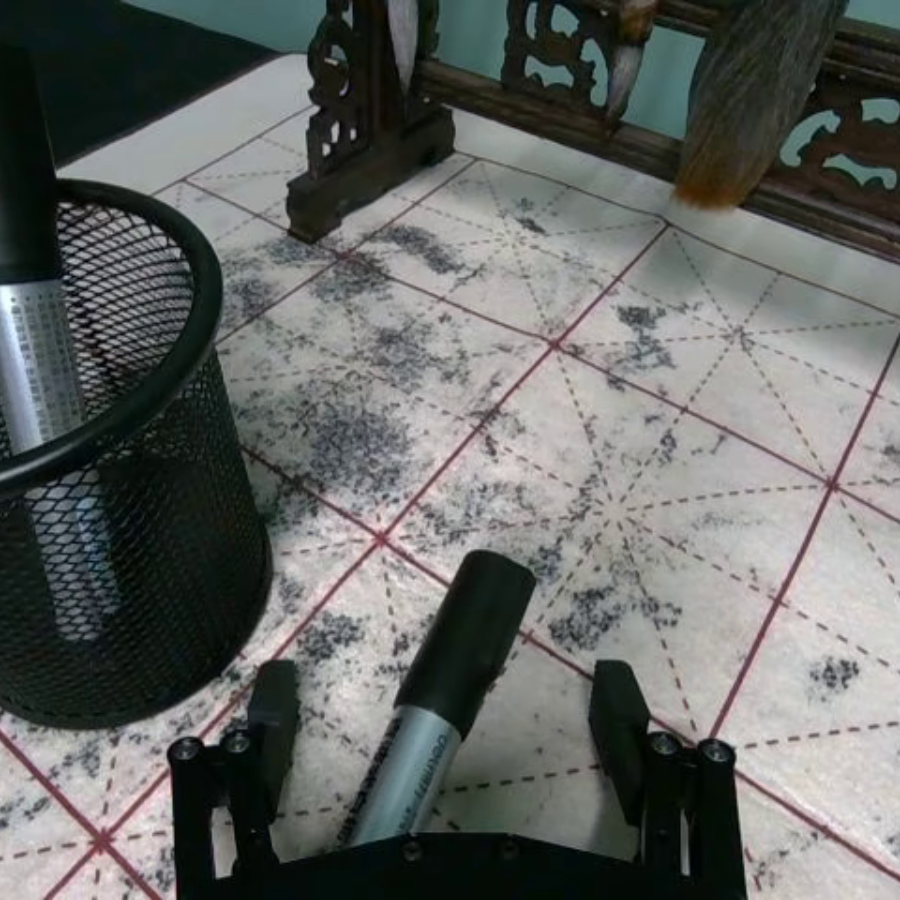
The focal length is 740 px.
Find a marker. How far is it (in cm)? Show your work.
Position in the image: (458, 664)
Opposite edges: (401, 690), (471, 724)
Apparent size = sqrt((471 - 401)^2 + (724 - 690)^2) = 78 px
Physical size: about 1.8 cm
Depth = focal length * physical size / apparent size = 740 * 1.8 / 78 = 17.1 cm
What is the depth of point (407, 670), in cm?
18.8
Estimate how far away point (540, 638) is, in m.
0.194
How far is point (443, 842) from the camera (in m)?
0.105
